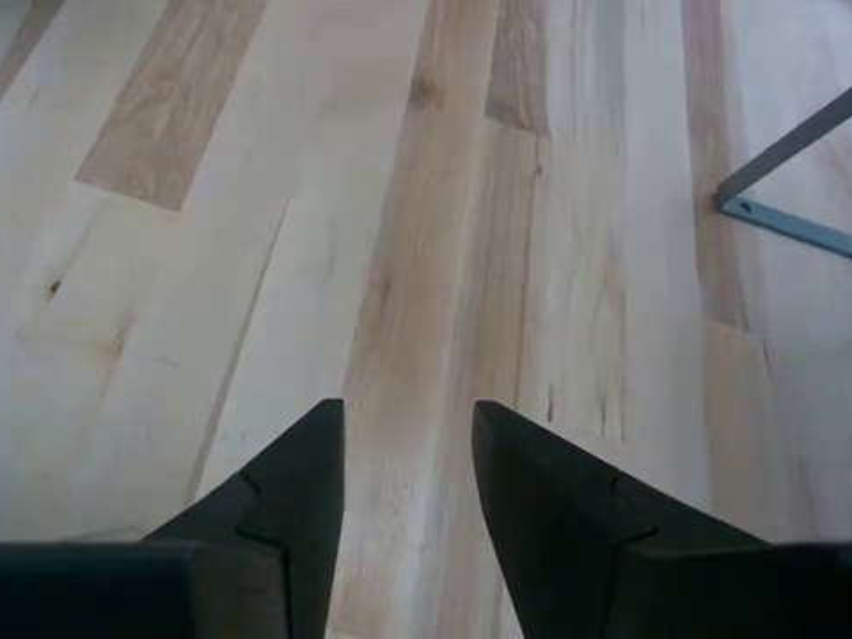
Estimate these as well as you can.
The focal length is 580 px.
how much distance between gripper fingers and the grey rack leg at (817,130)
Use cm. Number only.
29.1

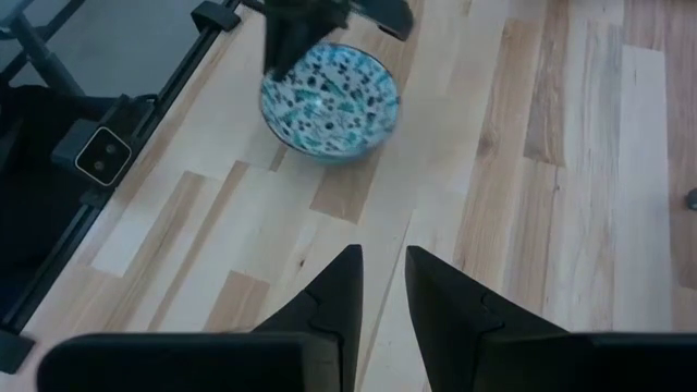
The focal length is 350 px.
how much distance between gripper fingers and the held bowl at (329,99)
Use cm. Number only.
26.6

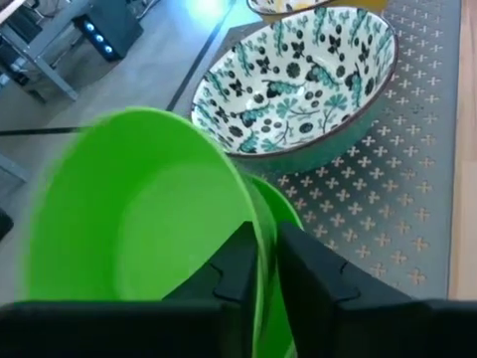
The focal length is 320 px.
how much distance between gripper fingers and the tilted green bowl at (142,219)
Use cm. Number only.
6.7

